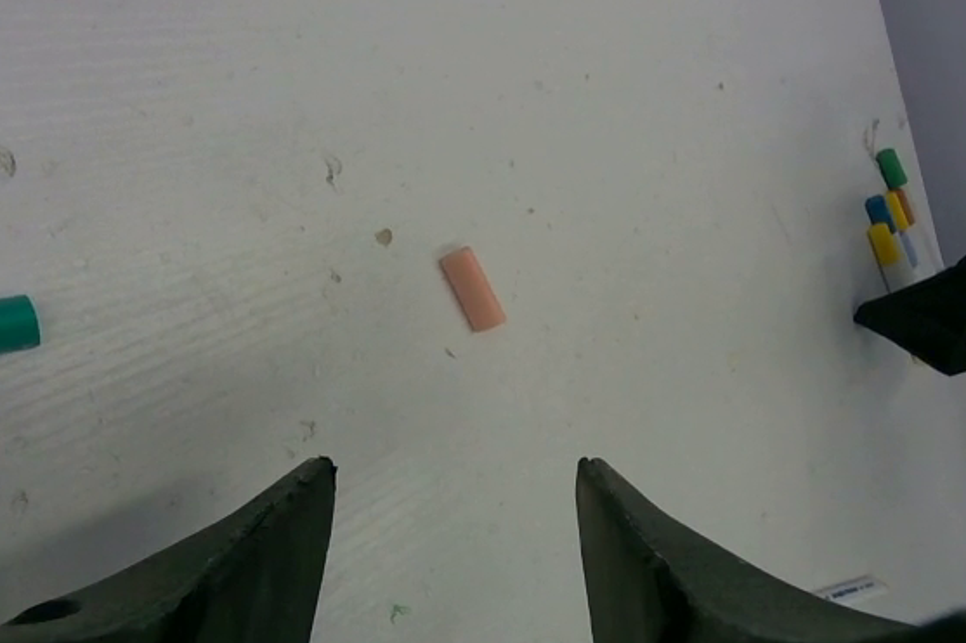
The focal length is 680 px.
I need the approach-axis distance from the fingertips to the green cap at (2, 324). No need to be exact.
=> 0.03 meters
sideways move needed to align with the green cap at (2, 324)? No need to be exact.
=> 0.11 meters to the left
